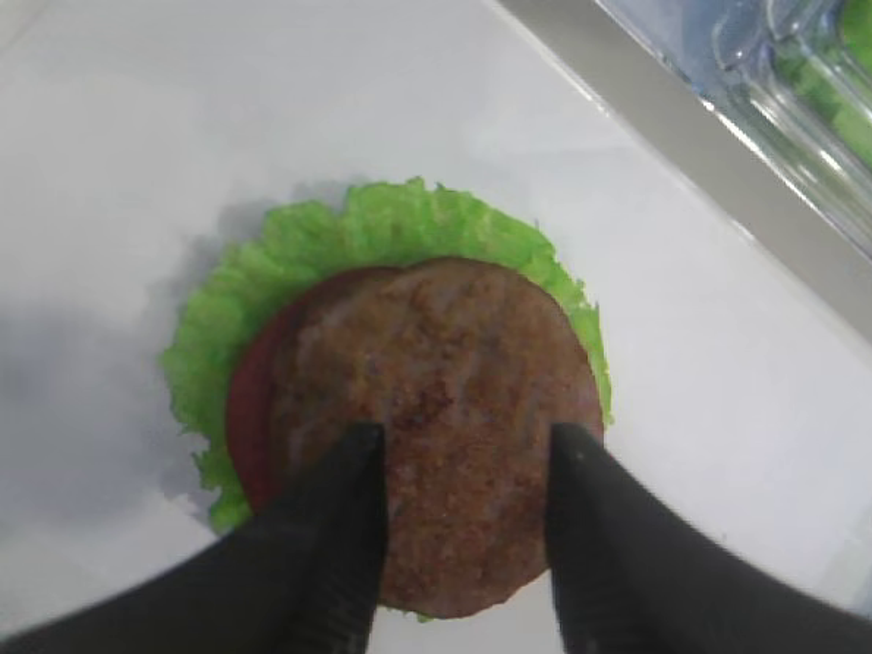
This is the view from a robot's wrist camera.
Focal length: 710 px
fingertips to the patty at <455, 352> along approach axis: 3.5 cm
